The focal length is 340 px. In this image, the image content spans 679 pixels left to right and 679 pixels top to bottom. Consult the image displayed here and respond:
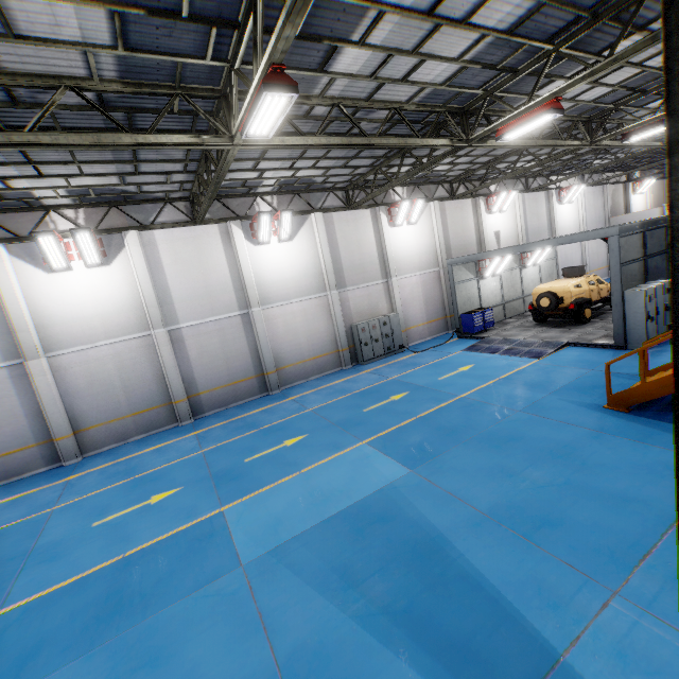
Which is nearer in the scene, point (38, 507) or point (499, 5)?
point (499, 5)

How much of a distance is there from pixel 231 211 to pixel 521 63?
11379mm

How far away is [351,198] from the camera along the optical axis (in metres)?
17.3

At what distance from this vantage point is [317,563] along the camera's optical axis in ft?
19.1

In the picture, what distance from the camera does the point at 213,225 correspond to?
47.9ft

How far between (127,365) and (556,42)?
16.8 meters

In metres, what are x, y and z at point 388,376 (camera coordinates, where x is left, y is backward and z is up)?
(-2.22, -15.27, -1.65)

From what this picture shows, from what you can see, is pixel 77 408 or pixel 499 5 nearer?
pixel 499 5

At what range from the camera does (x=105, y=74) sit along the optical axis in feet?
20.8

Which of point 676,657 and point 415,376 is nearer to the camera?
point 676,657

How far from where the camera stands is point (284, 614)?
5.03 m

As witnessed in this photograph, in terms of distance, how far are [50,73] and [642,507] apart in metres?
12.7

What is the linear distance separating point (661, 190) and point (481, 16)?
41.8 m

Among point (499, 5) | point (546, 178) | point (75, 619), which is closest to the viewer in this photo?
point (75, 619)

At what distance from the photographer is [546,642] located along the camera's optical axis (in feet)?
13.2

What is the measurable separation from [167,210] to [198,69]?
8.23 meters

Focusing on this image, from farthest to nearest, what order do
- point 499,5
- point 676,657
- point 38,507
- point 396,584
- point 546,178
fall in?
point 546,178 → point 38,507 → point 499,5 → point 396,584 → point 676,657

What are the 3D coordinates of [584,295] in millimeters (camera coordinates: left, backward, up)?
(-11998, -16656, 2160)

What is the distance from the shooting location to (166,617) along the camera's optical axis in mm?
5375

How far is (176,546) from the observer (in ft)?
22.8

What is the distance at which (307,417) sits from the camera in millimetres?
12398

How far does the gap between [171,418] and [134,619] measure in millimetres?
9618

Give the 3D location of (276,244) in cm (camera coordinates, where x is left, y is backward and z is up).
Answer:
(297, -1595, 446)
